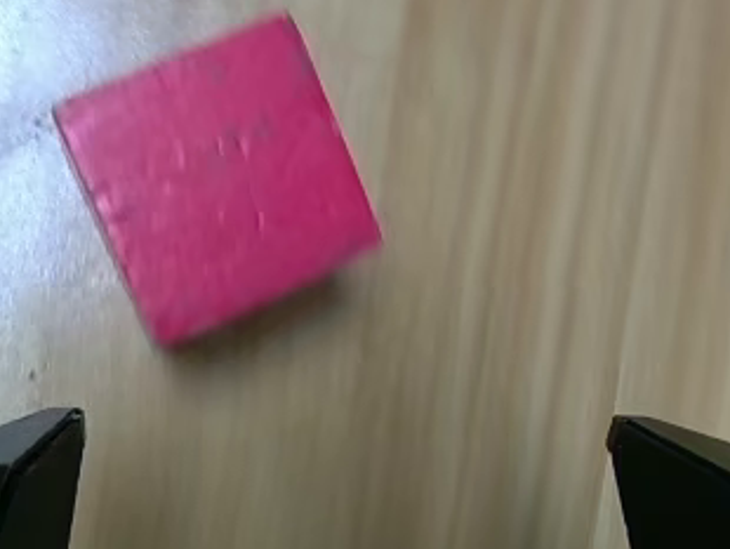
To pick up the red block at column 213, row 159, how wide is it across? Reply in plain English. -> Measured across, the red block at column 213, row 159 comes to 3.9 cm.
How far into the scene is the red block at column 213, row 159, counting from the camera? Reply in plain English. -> Measured from the camera, the red block at column 213, row 159 is 14.1 cm away.
